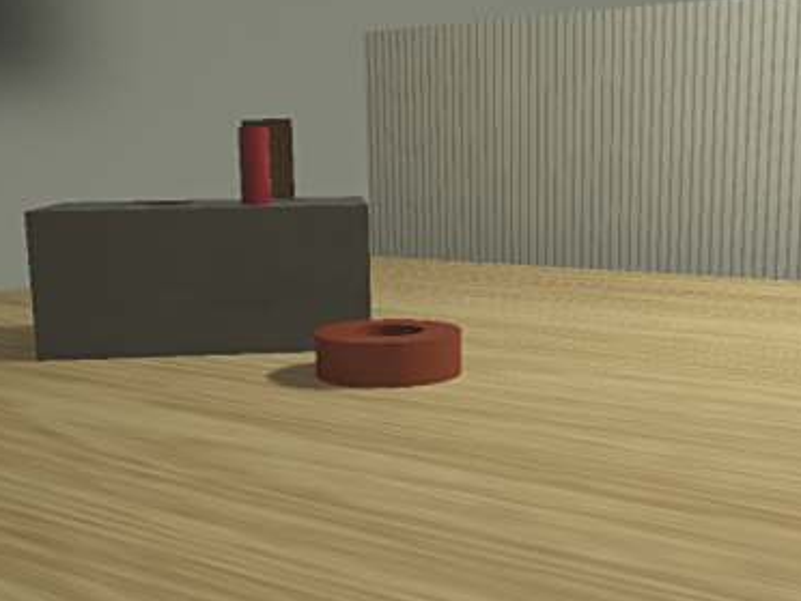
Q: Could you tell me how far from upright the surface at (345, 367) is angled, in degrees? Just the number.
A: 0
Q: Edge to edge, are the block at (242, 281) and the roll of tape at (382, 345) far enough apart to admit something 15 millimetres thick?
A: Yes
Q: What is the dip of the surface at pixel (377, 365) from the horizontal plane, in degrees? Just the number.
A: 90
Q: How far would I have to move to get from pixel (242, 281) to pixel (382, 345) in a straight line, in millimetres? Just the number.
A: 109
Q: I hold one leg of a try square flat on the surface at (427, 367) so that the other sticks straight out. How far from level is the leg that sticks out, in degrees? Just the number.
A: 0
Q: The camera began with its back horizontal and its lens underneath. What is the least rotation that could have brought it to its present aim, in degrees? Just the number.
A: 82
